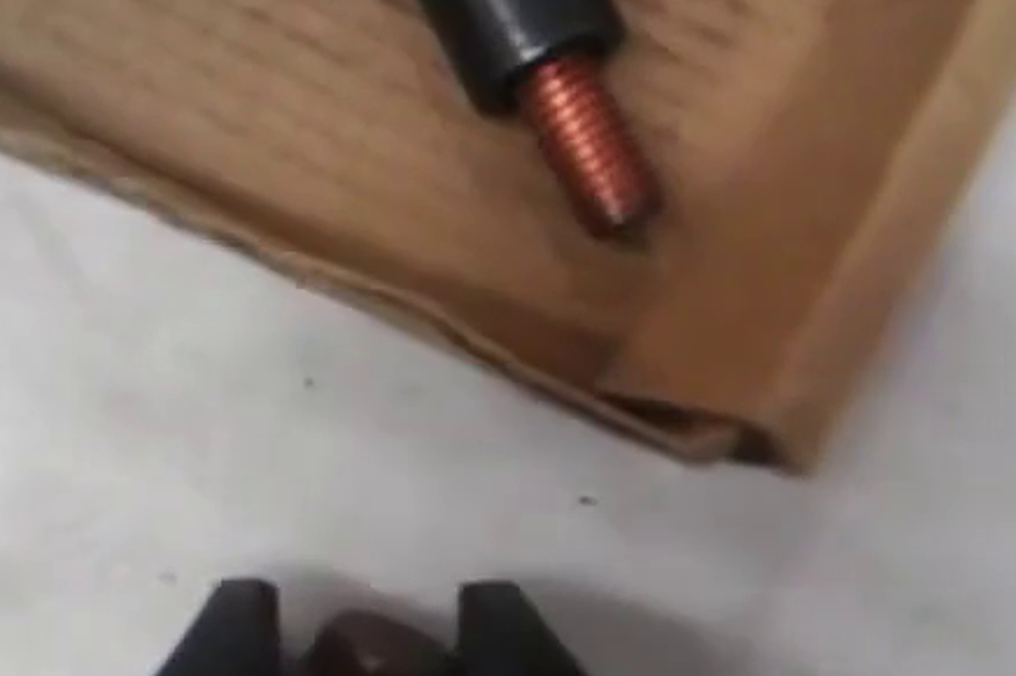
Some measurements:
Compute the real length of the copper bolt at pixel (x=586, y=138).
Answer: 2.0 cm
